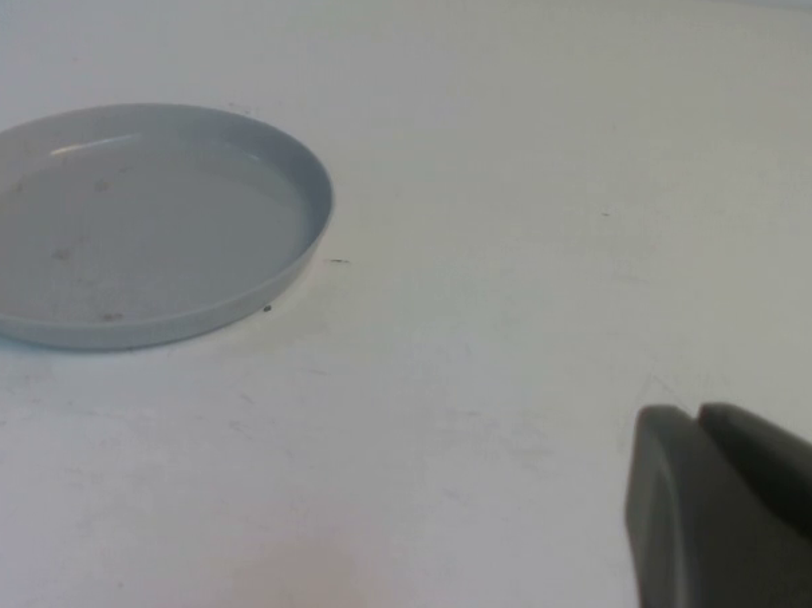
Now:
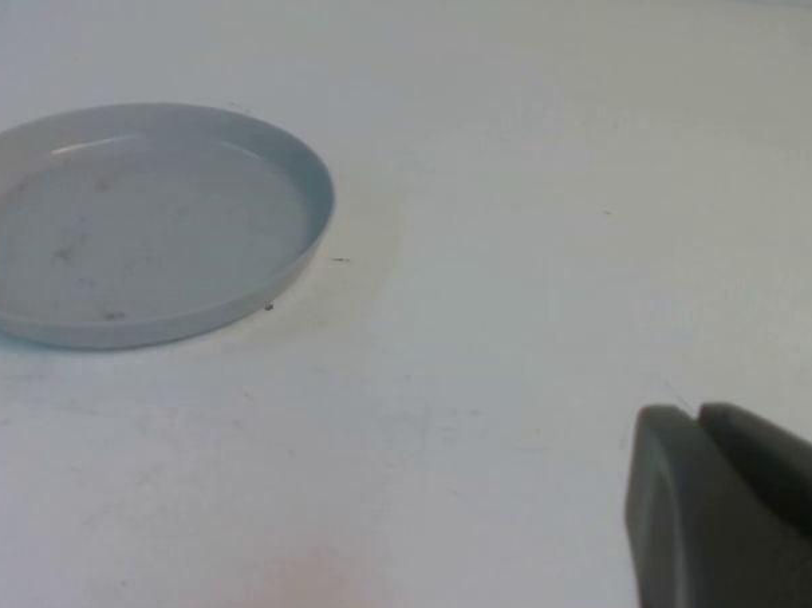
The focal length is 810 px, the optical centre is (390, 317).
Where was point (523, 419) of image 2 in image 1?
[522, 421]
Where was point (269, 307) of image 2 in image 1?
[268, 308]
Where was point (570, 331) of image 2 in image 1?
[569, 333]
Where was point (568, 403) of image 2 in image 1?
[568, 405]
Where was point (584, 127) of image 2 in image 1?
[584, 129]
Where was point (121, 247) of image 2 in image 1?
[119, 248]
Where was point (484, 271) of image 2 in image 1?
[483, 272]
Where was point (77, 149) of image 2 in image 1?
[75, 150]
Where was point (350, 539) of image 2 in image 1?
[349, 541]
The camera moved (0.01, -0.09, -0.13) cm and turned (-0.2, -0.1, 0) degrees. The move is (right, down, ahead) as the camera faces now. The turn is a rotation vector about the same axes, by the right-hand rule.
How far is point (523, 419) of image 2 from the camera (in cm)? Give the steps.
In image 1: (522, 421)
Lens distortion: small
Without the rotation = (522, 421) rotated by (0.2, 0.1, 0) degrees = (523, 418)
Disparity in y = 418 - 419 = -1 px, too small to triangulate
Estimated depth ≈ 33.6 cm
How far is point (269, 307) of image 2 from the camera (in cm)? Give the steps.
In image 1: (268, 308)
Lens distortion: small
Without the rotation = (268, 308) rotated by (0.2, 0.1, 0) degrees = (269, 305)
Disparity in y = 305 - 307 = -2 px, too small to triangulate
Estimated depth ≈ 38.2 cm
